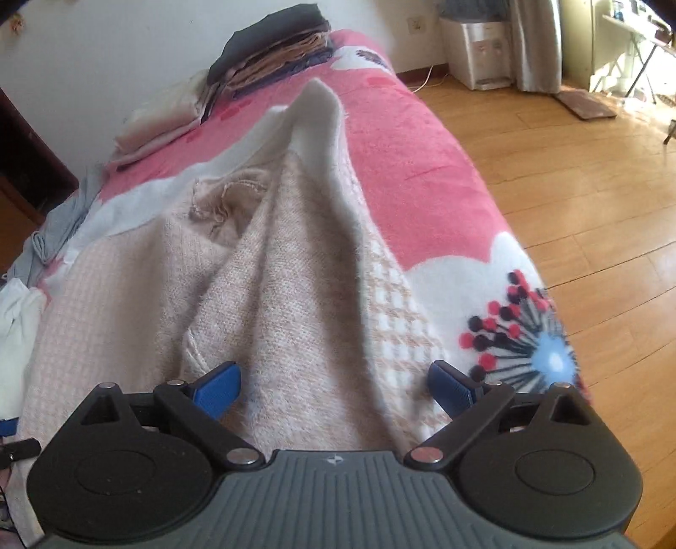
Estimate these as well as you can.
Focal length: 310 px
**does the point at 356,76 sit closer to the lens than the point at 166,71 does
Reply YES or NO.**
YES

**Camera distance of the point at 379,160 (mm)?**
295 mm

**Which is the far one, the point at 96,129 or the point at 449,386?**
the point at 96,129

**From where this photo was taken, how far away is the point at 321,64 (mm)?**
512 mm

**How much distance separates the camera from the point at 408,81 (mm)?**
1344 mm

**Give me the direct distance from the point at 96,129 to the point at 449,386. (in mm)**
2080 mm

